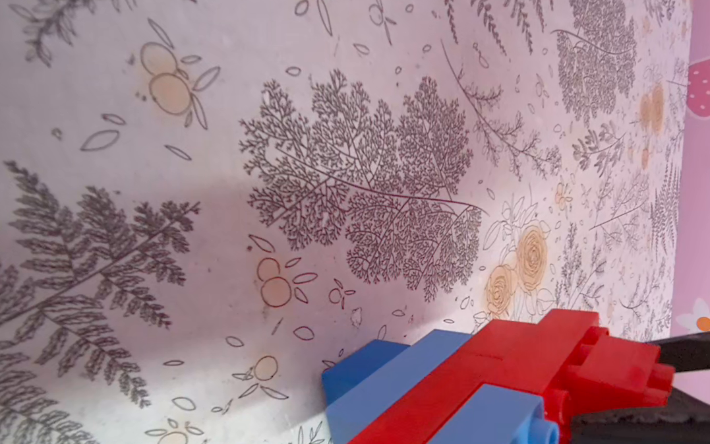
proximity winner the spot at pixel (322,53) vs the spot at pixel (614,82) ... the spot at pixel (322,53)
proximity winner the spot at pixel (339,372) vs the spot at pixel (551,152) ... the spot at pixel (339,372)
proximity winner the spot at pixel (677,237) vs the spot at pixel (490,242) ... the spot at pixel (490,242)
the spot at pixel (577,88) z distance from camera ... 31.0cm
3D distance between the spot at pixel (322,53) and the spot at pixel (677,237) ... 58.9cm
